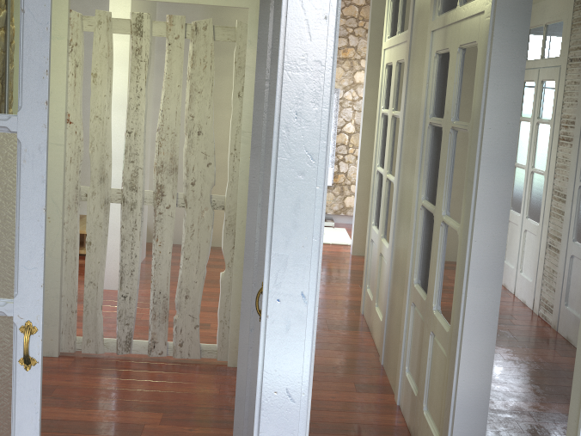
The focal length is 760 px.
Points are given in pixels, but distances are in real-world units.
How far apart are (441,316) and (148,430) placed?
156 centimetres

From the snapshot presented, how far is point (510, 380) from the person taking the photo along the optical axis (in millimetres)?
4854

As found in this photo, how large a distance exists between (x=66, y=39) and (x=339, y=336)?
2740 millimetres

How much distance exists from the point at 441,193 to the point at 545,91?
11.4 ft

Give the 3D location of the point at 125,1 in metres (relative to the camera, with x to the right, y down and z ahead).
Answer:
(-1.30, -1.70, 5.93)

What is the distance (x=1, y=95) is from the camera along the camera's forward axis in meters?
1.72

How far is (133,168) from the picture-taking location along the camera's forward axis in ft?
15.1

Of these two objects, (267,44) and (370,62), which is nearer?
(267,44)

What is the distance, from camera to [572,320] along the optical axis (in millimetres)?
5691

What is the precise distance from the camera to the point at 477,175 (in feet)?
9.78

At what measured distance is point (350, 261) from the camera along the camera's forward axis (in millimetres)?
7985

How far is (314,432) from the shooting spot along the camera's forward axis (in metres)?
3.93

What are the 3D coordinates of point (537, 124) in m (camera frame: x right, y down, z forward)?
(2.19, -0.83, 6.71)

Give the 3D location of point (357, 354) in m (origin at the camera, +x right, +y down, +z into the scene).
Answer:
(0.45, 0.92, 5.14)

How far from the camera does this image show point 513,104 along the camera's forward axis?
291 cm

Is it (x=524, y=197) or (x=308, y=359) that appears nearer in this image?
(x=308, y=359)

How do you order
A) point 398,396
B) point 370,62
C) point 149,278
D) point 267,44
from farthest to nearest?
1. point 370,62
2. point 149,278
3. point 398,396
4. point 267,44

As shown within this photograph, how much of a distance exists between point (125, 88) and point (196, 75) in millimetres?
1712

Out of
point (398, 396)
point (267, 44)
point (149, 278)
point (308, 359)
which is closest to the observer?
point (308, 359)

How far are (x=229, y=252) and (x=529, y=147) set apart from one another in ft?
11.3

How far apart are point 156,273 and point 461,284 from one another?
2.22m

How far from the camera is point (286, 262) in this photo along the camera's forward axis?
1771 mm
